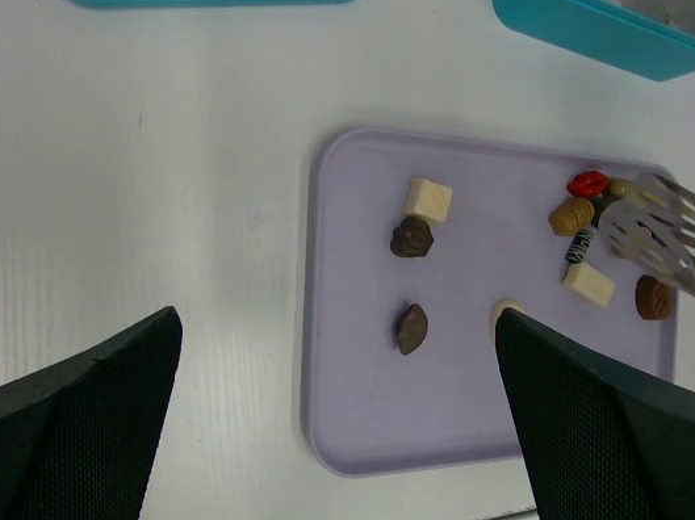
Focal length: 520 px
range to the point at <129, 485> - 11.4 centimeters
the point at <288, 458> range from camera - 31.8 centimeters
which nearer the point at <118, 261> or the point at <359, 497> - the point at <118, 261>
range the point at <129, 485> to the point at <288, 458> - 21.7 centimeters
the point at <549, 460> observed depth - 11.3 centimeters
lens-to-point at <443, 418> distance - 35.2 centimeters
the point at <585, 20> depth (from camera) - 33.7 centimeters
